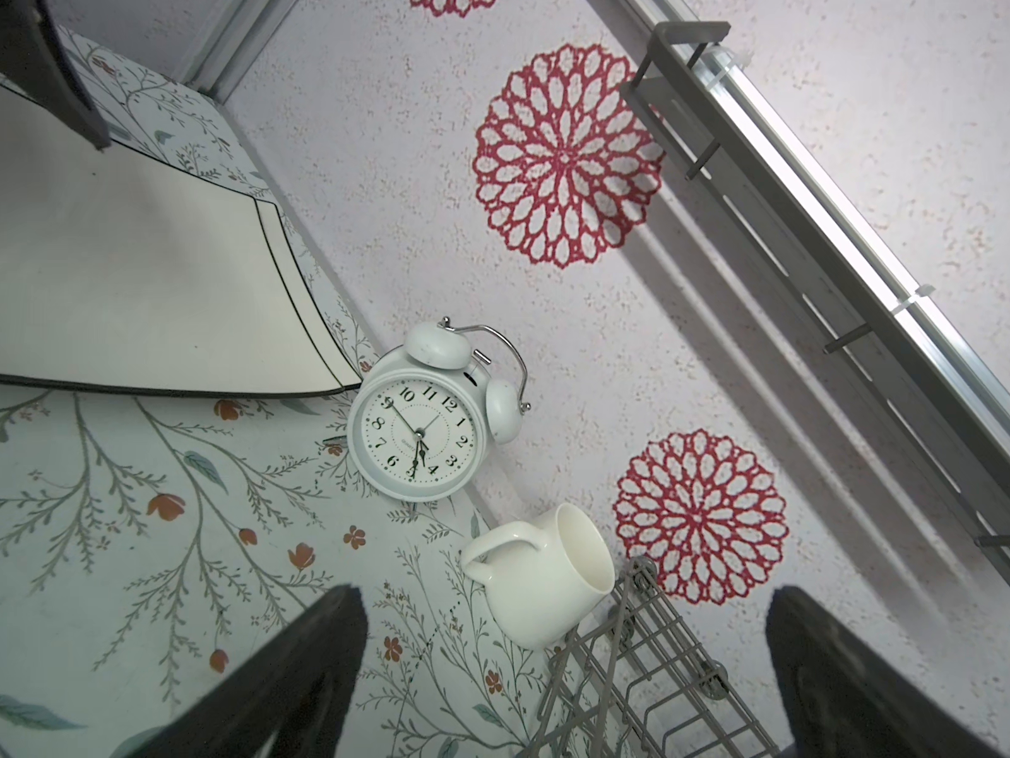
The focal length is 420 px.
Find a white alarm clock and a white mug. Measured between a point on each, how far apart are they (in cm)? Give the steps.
White alarm clock: pixel (427, 412), depth ≈ 32.3 cm
White mug: pixel (545, 575), depth ≈ 34.3 cm
Offset in the image plane ≈ 15.3 cm
Depth offset = 34.3 - 32.3 = 2.0 cm
Straight-line distance = √(offset in the image plane² + depth offset²) = √(15.3² + 2.0²) = 15.4 cm
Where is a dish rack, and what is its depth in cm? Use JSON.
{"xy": [637, 696], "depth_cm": 44.3}
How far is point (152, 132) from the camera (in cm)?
38.6
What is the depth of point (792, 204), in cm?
26.9
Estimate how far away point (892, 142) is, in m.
0.364
